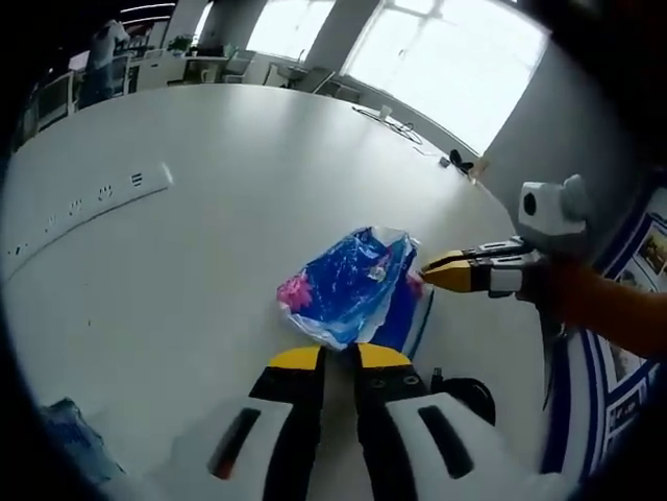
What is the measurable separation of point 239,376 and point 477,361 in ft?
0.757

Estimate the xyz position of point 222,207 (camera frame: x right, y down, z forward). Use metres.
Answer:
(-0.112, -0.039, 0.185)

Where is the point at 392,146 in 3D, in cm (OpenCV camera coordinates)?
(16.8, -32.5, 64.0)

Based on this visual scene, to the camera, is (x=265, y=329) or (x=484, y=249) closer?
(x=265, y=329)

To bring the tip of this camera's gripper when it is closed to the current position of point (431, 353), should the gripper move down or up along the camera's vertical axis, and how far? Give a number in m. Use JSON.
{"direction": "down", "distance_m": 0.045}

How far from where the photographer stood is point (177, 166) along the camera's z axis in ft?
0.632

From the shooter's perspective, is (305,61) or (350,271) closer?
(350,271)

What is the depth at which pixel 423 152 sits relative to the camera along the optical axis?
844 millimetres

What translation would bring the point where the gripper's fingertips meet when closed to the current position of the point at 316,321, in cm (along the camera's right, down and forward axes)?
(-1.2, -0.6, 0.1)

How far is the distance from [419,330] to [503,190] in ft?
6.398

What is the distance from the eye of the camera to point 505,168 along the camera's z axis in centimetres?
138.3

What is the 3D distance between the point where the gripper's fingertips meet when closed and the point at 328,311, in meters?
0.014

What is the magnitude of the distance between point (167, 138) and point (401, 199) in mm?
397

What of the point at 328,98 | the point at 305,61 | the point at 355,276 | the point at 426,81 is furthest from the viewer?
the point at 305,61

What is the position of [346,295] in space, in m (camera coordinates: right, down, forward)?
(0.004, 0.031, 0.139)

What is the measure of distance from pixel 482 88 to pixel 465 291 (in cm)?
215.2

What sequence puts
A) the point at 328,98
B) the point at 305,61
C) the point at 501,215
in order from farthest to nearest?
the point at 305,61 → the point at 328,98 → the point at 501,215

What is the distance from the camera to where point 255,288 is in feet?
0.485

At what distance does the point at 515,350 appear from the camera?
22.2cm

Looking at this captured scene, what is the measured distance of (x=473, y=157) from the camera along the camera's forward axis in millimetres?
1583

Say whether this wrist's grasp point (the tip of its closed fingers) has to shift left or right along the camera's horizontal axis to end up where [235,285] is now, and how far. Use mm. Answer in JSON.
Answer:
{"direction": "left", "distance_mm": 72}

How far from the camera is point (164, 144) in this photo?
0.678ft

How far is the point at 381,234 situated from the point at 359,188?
15.9 cm

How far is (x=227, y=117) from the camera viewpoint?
1.087 feet

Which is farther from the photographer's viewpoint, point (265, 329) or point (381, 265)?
point (381, 265)

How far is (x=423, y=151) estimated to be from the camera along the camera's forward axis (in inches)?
34.44

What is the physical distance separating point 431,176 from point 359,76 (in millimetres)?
2131
